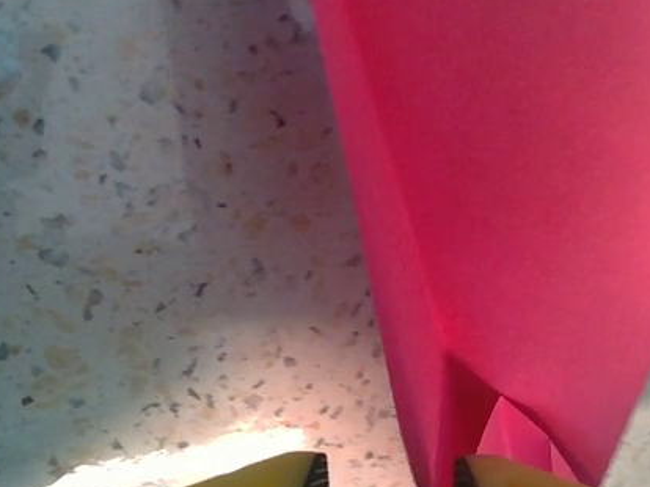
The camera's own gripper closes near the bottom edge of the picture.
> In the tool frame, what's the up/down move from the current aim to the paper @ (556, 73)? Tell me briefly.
Should be 5.6 centimeters up.
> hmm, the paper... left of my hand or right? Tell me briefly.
Going by the photo, right.
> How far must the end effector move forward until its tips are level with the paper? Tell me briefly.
Approx. 2.4 centimeters.
